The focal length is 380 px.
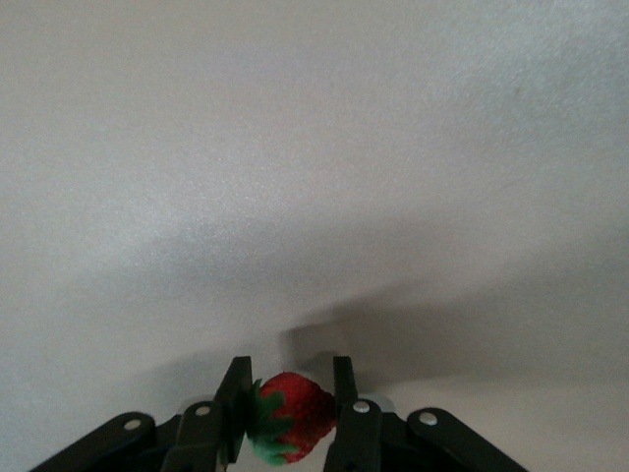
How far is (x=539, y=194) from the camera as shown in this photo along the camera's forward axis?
139 millimetres

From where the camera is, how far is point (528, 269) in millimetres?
144

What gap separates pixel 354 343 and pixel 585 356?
8.9 cm

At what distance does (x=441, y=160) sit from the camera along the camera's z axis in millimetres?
144

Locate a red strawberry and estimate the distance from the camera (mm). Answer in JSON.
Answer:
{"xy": [295, 412], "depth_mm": 134}

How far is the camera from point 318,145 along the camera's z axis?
0.508 ft

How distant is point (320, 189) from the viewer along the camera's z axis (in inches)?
6.22

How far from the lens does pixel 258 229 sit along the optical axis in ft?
0.552

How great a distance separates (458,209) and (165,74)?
0.138 metres

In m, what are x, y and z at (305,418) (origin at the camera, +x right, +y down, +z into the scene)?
(-0.004, 0.064, 0.135)

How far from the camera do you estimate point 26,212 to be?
20.2 cm

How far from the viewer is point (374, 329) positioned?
0.163m

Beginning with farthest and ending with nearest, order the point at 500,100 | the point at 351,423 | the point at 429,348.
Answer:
1. the point at 429,348
2. the point at 500,100
3. the point at 351,423

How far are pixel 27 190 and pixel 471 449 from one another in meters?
0.232

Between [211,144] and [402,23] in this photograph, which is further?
[211,144]

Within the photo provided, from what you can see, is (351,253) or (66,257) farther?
(66,257)

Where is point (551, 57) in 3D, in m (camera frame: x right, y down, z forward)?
(0.081, -0.062, 0.130)

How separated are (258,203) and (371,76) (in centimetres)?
6.9
